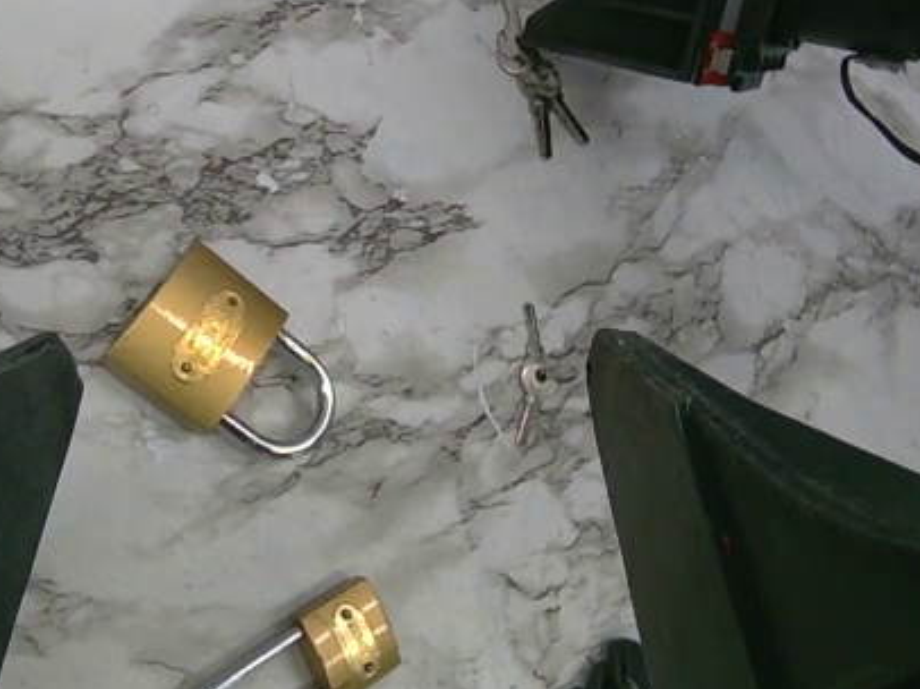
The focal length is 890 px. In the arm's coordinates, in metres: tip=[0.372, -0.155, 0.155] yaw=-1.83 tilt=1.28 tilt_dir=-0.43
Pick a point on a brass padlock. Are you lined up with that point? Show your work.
Brass padlock: at (191, 352)
Spot straight below the gripper: (118, 452)
Error right in the image ≈ 0.015 m
Error up in the image ≈ 0.028 m
Image right, in the arm's axes = (cos(yaw), sin(yaw)) = (cos(-1.83), sin(-1.83)) = (-0.256, -0.967)
Image up, in the arm's axes = (-sin(yaw), cos(yaw)) = (0.967, -0.256)
Move = error right * image right + error up * image up = 0.015 * (-0.256, -0.967) + 0.028 * (0.967, -0.256) = (0.023, -0.022) m
New position = tip + move = (0.372, -0.155) + (0.023, -0.022) = (0.395, -0.177) m
Length of the move = sqrt(0.023^2 + (-0.022)^2) = 0.032 m
Lined up (within 0.02 m)? 0.032 >= 0.02, so no
